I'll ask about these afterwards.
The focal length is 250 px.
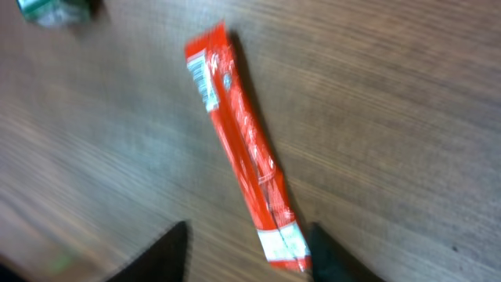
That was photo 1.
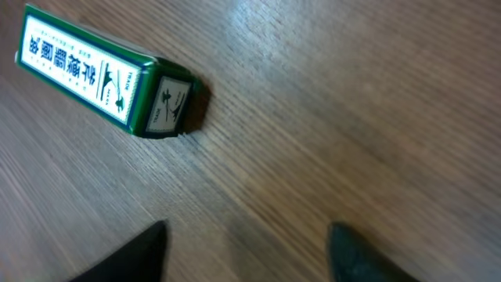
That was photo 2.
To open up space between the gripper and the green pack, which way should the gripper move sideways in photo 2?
Right.
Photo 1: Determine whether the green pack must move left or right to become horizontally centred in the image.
Right.
